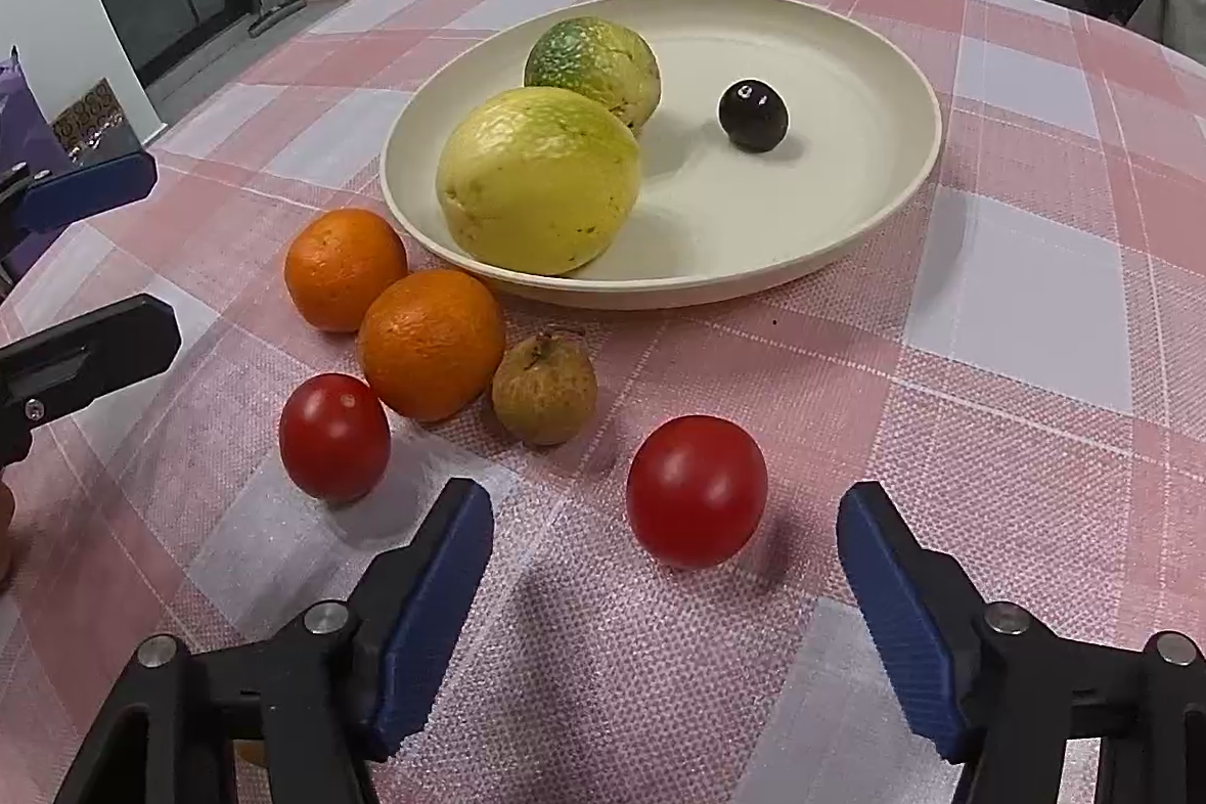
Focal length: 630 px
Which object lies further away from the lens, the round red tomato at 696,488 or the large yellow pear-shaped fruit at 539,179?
It would be the large yellow pear-shaped fruit.

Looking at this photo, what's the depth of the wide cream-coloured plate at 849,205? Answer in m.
Roughly 0.187 m.

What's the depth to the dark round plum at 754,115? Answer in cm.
Close to 19.7 cm.

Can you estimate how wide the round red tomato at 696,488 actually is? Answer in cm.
I'd estimate 2.8 cm.

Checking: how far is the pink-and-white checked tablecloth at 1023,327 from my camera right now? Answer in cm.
Around 15.8 cm.

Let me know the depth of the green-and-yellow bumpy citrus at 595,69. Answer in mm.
It's 200 mm away.

